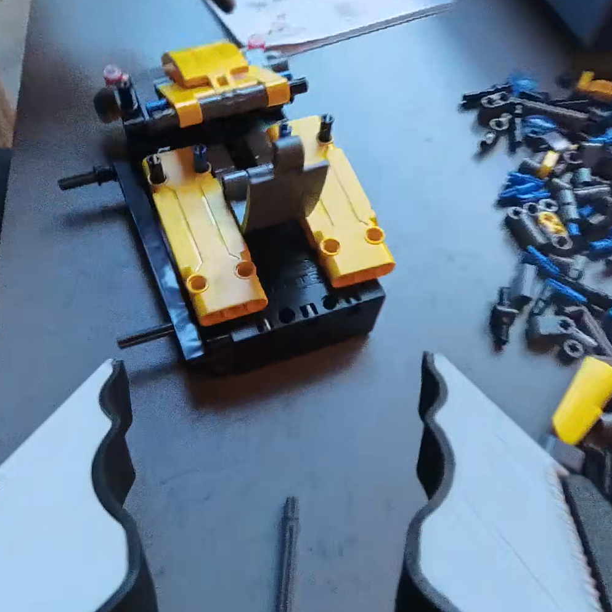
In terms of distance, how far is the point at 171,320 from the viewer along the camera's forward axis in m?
0.174

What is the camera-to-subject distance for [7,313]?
0.187m

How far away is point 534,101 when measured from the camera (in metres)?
0.274

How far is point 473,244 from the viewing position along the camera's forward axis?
228mm

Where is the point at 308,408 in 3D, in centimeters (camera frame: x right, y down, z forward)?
(0.0, 4.0, 17.7)

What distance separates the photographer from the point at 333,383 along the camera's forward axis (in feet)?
0.603

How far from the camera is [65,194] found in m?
0.223

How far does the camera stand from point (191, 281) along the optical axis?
16.6cm

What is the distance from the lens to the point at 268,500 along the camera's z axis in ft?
0.513

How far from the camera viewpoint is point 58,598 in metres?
0.059
